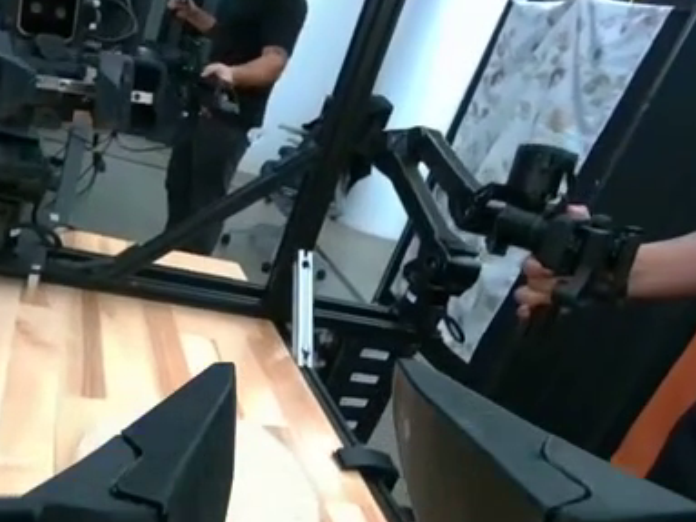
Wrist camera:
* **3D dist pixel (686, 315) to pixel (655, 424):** 0.36 m
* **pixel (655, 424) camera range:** 1.99 m
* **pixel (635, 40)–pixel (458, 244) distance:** 2.06 m
